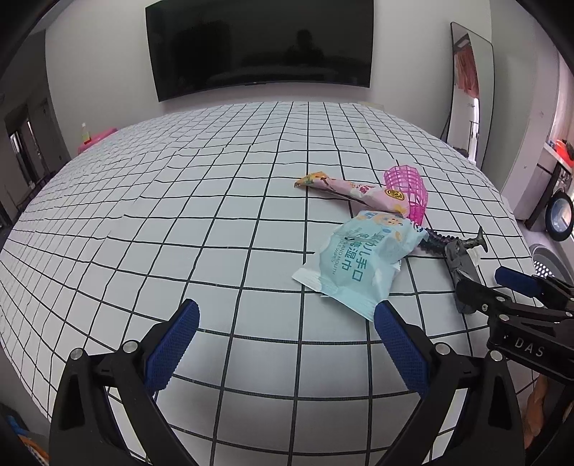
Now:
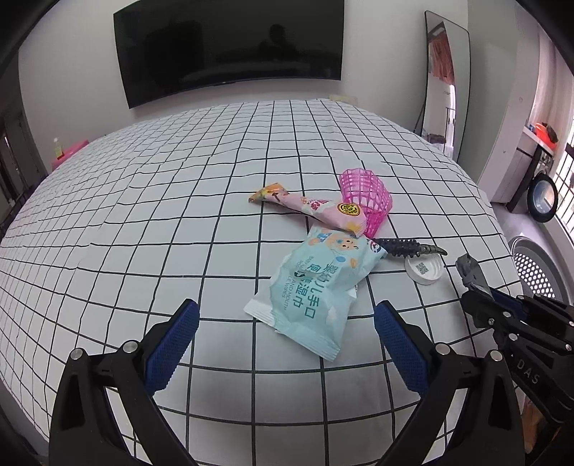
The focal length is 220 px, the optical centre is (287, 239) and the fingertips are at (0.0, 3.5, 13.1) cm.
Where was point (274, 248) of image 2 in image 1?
[320, 227]
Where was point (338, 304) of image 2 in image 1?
[384, 268]
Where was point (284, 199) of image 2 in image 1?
[332, 183]
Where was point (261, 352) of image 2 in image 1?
[307, 322]
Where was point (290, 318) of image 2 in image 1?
[337, 282]
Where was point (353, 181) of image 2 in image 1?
[401, 174]
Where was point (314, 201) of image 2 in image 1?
[363, 186]
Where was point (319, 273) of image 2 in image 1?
[367, 239]
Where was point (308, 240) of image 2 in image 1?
[356, 217]
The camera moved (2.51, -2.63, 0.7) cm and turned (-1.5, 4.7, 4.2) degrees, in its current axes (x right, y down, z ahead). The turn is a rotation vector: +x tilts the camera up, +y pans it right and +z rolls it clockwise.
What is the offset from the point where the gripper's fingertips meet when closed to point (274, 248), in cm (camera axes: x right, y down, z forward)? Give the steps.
In image 1: (320, 227)
Lens distortion: small
Without the rotation = (320, 227) rotated by (1.5, -4.7, -4.2) degrees = (301, 220)
Parallax in y = 220 - 248 = -28 px
Pixels from centre = 220 - 239 = -19 px
Depth = (focal length × move down - pixels from centre × move ahead) / parallax = (220 × (-2.63) - (-19) × 0.7) / (-28) = (-578.6 - (-13.3)) / (-28) = -565.3 / (-28) = 20.2 cm
Right of the camera = (x - centre x) × depth / focal length = (274 - 287) × 20.2 / 220 = -1.2 cm
Down from the camera = (y - centre y) × depth / focal length = (248 - 239) × 20.2 / 220 = 0.8 cm
Offset = (right, down, depth) - fingertips = (-1.2, 0.8, 20.2) - (0.0, 3.5, 13.1) = (-1.2, -2.7, 7.1) cm
Would closing now pinch that exact spot? no
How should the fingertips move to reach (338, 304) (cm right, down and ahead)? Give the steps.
In image 1: (384, 268)
Lens distortion: small
Without the rotation = (384, 268) rotated by (1.5, -4.7, -4.2) degrees = (365, 255)
Parallax in y = 255 - 304 = -49 px
Pixels from centre = 255 - 239 = 16 px
Depth = (focal length × move down - pixels from centre × move ahead) / parallax = (220 × (-2.63) - 16 × 0.7) / (-49) = (-578.6 - 11.2) / (-49) = -589.8 / (-49) = 12.0 cm
Right of the camera ≈ 2.9 cm
Down from the camera ≈ 3.7 cm
Offset = (right, down, depth) - fingertips = (2.9, 3.7, 12.0) - (0.0, 3.5, 13.1) = (2.9, 0.2, -1.1) cm
Would closing now pinch that exact spot? maybe
